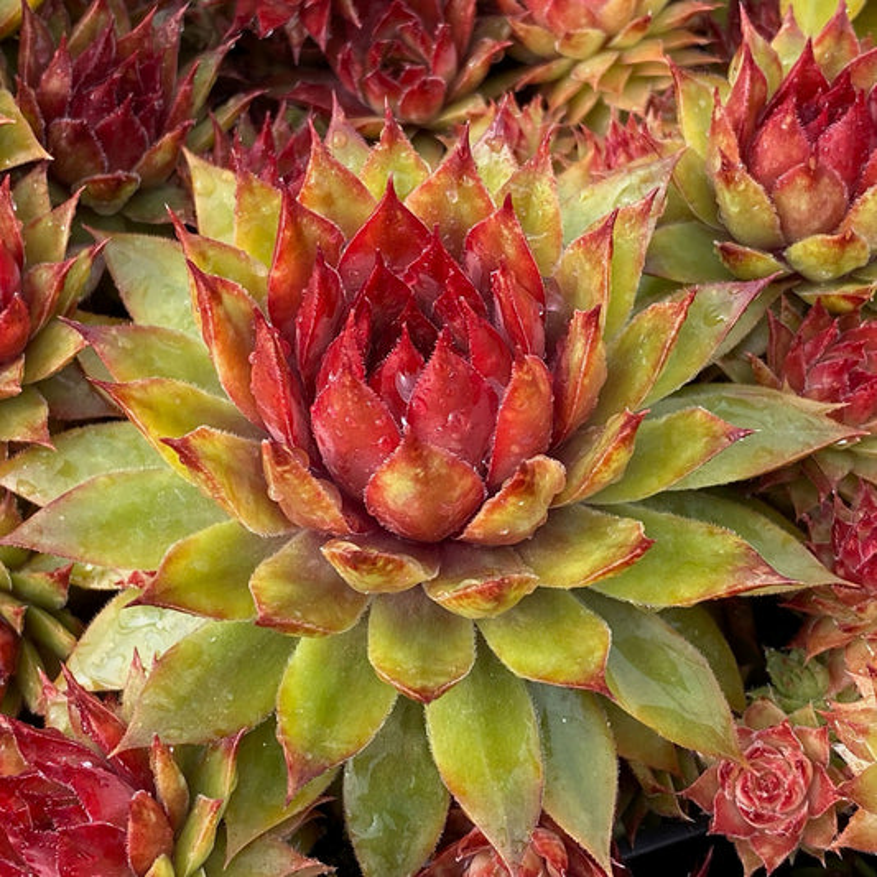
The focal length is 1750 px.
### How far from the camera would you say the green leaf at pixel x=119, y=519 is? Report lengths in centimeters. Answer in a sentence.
By my estimate, the green leaf at pixel x=119, y=519 is 23.1 centimeters from the camera.

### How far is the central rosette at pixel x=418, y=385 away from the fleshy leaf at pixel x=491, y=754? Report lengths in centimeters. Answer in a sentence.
The distance of the central rosette at pixel x=418, y=385 from the fleshy leaf at pixel x=491, y=754 is about 4.9 centimeters.

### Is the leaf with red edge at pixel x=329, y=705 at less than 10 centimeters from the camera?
No.

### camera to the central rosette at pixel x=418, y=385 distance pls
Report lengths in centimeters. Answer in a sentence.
In camera coordinates, the central rosette at pixel x=418, y=385 has a depth of 21.3 centimeters.

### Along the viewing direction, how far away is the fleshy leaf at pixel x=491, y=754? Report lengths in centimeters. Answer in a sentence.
From where the picture was taken, the fleshy leaf at pixel x=491, y=754 is about 22.3 centimeters away.

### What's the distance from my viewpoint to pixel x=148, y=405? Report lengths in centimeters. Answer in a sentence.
The estimated depth of pixel x=148, y=405 from the camera is 22.5 centimeters.

